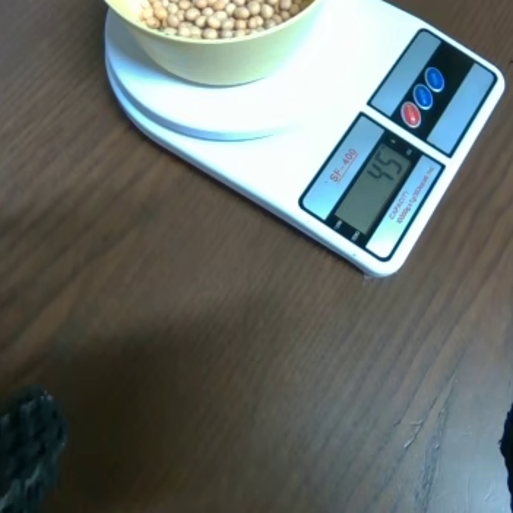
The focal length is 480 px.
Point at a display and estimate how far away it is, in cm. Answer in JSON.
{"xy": [380, 179], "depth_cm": 25.1}
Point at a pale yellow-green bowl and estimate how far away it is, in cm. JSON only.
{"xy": [234, 60], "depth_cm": 21.5}
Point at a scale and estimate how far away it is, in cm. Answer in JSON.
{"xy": [338, 139], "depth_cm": 25.4}
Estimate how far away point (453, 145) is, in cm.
26.2
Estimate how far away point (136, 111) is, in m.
0.256
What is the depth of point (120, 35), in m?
0.259
